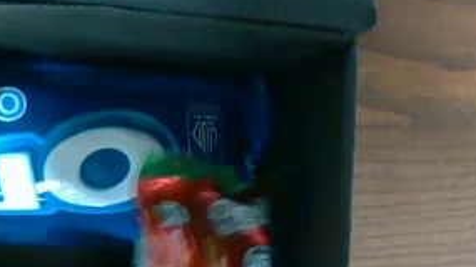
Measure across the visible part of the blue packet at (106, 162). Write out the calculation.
True size ~ 4.7 cm
Edges: (102, 244), (111, 68)
Size in pixels = sqrt((111 - 102)**2 + (244 - 68)**2) = 176 px
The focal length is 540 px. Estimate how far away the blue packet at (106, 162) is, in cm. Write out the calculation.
Depth = focal length * true size / size in pixels = 540 * 4.7 / 176 = 14.4 cm
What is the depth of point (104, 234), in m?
0.142
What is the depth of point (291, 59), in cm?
13.2
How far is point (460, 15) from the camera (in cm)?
20.7
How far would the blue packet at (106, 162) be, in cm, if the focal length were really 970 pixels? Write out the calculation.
Depth = focal length * true size / size in pixels = 970 * 4.7 / 176 = 25.9 cm
